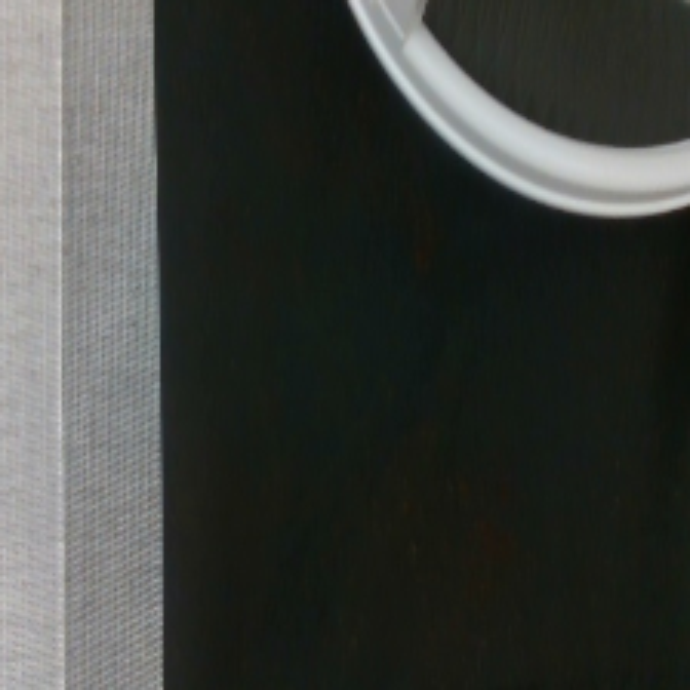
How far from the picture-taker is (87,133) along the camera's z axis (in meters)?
0.349

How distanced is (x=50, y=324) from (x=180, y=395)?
60mm

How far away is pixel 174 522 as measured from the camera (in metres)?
0.338

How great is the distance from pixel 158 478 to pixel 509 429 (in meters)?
0.162

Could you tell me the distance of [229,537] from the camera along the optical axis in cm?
34.0

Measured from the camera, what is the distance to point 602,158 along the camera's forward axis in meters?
0.351

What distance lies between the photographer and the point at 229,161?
1.160 ft

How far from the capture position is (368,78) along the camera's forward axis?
1.191 feet

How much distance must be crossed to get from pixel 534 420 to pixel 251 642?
14.8 cm

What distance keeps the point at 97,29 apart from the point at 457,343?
19.4 centimetres

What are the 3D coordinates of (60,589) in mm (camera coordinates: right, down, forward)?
(-129, 71, 332)

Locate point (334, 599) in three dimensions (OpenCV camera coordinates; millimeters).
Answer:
(-10, 77, 343)

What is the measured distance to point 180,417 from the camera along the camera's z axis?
0.342 meters

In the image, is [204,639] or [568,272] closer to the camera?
[204,639]

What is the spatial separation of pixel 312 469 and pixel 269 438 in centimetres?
2.2

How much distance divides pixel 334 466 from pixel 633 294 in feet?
0.508

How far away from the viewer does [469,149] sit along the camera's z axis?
0.354 metres

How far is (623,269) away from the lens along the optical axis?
36.9 centimetres

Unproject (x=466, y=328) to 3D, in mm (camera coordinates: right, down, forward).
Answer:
(52, -6, 359)

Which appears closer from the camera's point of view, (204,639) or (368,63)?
(204,639)

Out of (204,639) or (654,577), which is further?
(654,577)
